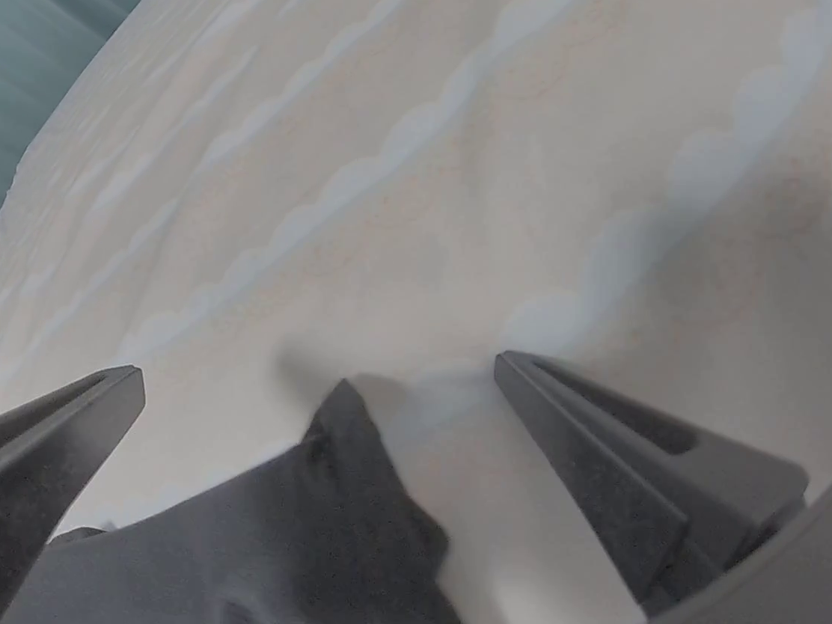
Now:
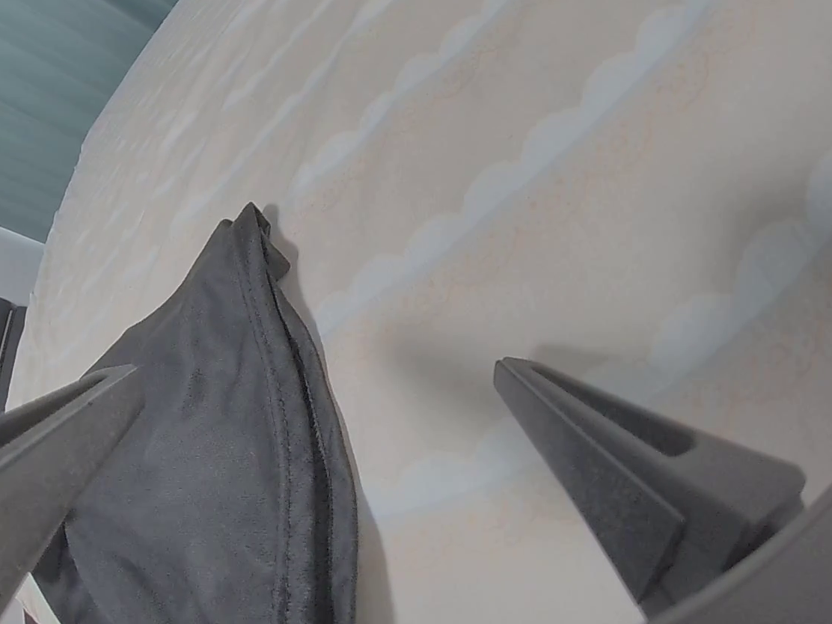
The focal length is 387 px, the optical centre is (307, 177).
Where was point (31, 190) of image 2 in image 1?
out of view
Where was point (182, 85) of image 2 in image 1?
[136, 110]
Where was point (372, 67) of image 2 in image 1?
[580, 131]
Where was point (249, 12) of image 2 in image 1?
[239, 14]
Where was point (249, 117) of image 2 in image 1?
[257, 186]
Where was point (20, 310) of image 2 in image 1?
out of view
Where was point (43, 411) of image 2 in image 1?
on the gripper
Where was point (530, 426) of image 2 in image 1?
on the gripper
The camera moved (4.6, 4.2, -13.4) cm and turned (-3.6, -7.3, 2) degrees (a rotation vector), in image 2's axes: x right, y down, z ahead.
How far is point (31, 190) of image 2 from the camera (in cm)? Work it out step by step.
Match in image 1: out of view, so can't triangulate
Depth by eye ~ 196.4 cm
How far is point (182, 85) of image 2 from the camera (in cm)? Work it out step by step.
Match in image 1: (136, 110)
Lens distortion: too large to triangulate
Depth by eye ~ 51.9 cm
